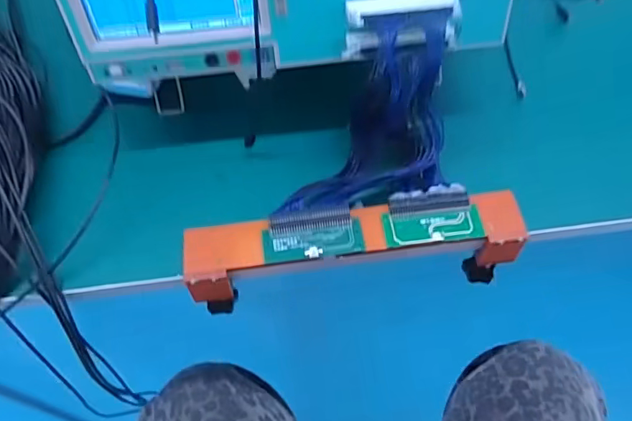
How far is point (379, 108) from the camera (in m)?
0.420
